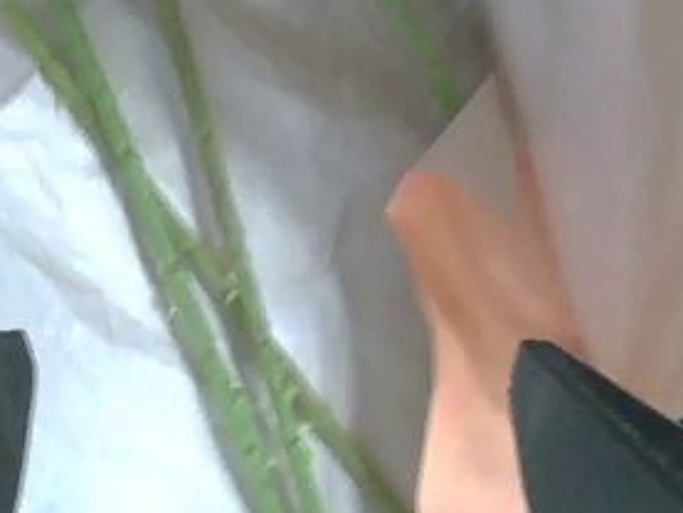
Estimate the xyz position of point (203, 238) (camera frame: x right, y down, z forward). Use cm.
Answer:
(-3.3, -0.4, 24.9)

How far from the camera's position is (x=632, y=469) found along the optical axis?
10.0 centimetres

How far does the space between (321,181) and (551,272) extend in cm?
6.3

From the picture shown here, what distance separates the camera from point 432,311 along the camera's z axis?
25.9cm

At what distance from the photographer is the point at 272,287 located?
0.847ft

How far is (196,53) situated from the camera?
0.24 m

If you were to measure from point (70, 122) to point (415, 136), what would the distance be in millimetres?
89

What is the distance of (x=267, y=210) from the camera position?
0.26 m

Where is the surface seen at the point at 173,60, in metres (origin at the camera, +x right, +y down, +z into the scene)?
(-0.039, -0.045, 0.243)

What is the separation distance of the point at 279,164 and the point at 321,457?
74 millimetres

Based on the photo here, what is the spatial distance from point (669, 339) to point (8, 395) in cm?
15.8

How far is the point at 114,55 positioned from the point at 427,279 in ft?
0.30

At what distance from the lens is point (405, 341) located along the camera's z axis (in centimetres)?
27.6

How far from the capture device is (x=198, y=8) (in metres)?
0.24

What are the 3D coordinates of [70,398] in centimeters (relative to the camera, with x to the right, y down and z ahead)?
(-6.2, 3.2, 23.8)

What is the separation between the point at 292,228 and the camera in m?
0.26

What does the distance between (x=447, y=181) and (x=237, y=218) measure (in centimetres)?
5.2

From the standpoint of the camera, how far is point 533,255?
0.27m
